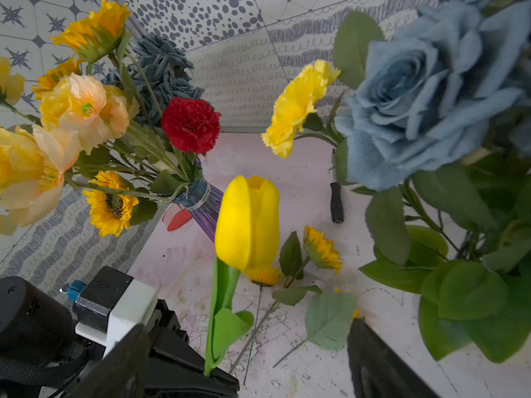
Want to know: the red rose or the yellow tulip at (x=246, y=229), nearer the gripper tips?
the yellow tulip
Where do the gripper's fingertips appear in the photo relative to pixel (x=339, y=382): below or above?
above
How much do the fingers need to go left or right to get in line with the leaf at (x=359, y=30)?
7.9 centimeters to the right
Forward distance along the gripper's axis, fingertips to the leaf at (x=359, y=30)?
14.4 centimeters
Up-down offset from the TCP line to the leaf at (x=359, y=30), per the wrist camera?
10.3 centimeters up
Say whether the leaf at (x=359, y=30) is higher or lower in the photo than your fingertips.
higher
